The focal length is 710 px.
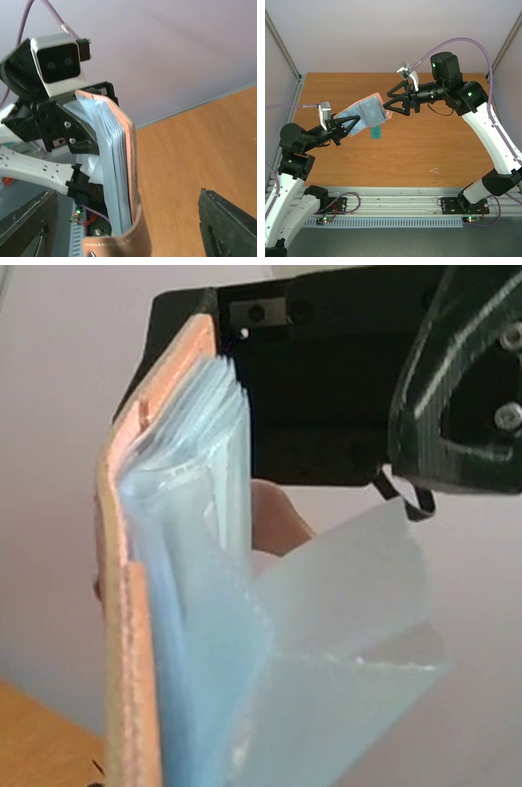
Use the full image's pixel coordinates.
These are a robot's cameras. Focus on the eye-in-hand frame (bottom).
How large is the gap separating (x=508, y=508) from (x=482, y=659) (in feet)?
0.522

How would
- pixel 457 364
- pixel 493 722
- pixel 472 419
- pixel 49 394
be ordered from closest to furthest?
pixel 457 364 → pixel 472 419 → pixel 493 722 → pixel 49 394

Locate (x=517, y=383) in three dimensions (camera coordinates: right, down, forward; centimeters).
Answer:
(6.5, -3.6, 19.9)

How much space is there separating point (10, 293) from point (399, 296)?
0.781 m

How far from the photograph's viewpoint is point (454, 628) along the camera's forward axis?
791 mm

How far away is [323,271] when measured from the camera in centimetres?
22.5

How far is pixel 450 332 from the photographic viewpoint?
0.575 ft

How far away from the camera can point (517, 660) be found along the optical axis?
30.72 inches

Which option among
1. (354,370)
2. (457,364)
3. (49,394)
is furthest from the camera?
(49,394)

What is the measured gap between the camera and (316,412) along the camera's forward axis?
23.8cm

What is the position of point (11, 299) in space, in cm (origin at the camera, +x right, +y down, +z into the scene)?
(-31.3, -28.5, 87.2)

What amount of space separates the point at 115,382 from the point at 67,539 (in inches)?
8.05

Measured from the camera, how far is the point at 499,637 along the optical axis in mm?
782

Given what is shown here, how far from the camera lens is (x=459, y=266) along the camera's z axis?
19.8cm

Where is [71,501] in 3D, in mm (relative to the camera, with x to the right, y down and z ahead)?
(-239, -31, 874)

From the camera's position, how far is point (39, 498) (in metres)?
0.885

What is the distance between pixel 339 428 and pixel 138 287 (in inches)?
26.55

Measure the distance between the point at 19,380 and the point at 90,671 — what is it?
1.261 ft

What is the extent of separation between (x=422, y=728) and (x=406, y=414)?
27.86 inches

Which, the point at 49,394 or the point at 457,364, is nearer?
the point at 457,364

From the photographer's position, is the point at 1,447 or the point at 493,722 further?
the point at 1,447

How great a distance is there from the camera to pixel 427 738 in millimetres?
805
